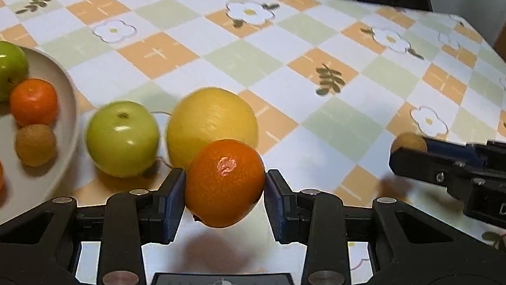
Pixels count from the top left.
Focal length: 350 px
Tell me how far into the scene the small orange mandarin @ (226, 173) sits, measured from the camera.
13.5 centimeters
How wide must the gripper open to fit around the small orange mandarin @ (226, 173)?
3.1 centimeters
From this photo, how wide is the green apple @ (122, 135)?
4.5 centimeters
